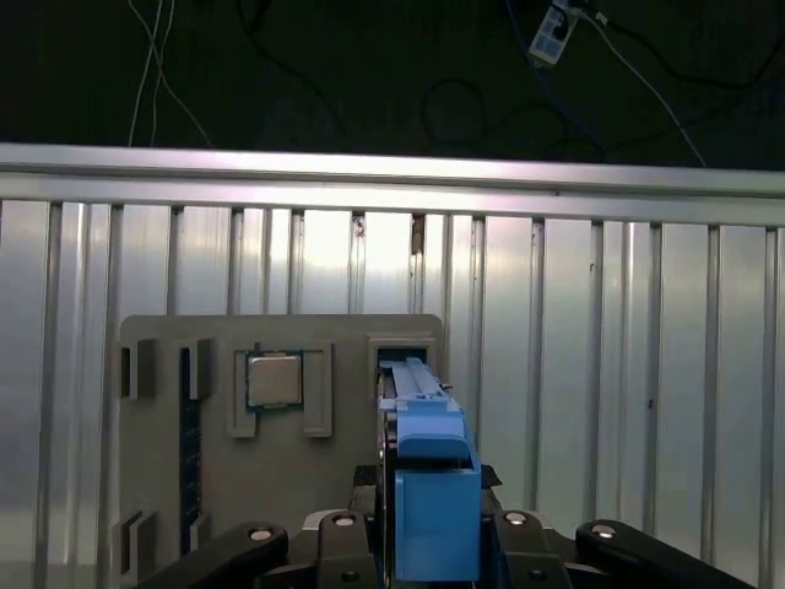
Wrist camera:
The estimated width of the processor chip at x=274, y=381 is 3.2cm.
